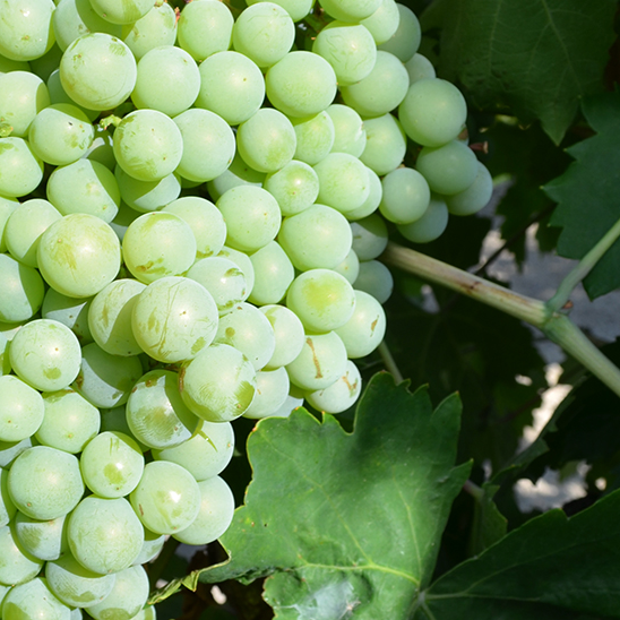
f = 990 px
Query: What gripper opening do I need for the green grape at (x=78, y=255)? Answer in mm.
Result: About 16 mm across.
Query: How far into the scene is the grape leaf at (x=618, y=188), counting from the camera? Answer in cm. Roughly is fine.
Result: 27 cm, roughly.
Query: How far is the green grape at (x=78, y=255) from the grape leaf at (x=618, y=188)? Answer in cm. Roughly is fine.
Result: ~16 cm
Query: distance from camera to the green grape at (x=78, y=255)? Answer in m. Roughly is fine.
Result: About 0.19 m from the camera.
